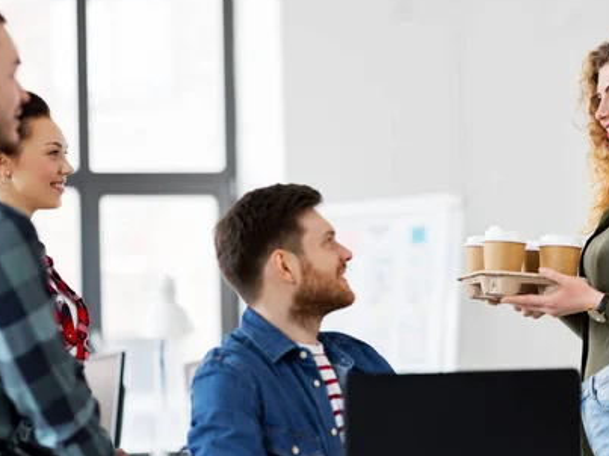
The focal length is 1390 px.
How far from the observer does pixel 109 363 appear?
10.8ft

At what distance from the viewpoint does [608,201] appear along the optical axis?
3.23 metres

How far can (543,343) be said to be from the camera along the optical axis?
6076 millimetres

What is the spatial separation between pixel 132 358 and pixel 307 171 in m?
1.19

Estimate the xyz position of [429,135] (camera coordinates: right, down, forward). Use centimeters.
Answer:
(56, -41, 622)

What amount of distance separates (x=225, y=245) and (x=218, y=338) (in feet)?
13.5

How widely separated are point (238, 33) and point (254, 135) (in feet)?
1.87

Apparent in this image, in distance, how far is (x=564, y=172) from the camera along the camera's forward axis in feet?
20.0

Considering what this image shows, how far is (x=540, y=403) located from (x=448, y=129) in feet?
13.9

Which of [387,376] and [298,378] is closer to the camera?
[387,376]

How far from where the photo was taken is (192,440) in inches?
89.4

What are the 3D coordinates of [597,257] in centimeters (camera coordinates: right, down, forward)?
(65, 6, 306)

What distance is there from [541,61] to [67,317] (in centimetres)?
361

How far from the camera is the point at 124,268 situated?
6.63 m

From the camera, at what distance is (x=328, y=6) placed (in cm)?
623

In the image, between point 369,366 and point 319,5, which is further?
point 319,5

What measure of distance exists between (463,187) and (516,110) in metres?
0.41

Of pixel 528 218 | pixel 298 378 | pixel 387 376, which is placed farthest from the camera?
pixel 528 218

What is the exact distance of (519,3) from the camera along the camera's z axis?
6154 millimetres

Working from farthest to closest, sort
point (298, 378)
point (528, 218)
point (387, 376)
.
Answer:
point (528, 218), point (298, 378), point (387, 376)

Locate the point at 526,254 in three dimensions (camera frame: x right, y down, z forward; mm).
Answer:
(503, 60, 3146)

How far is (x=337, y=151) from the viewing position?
6174 mm

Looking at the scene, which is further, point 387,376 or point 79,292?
point 79,292
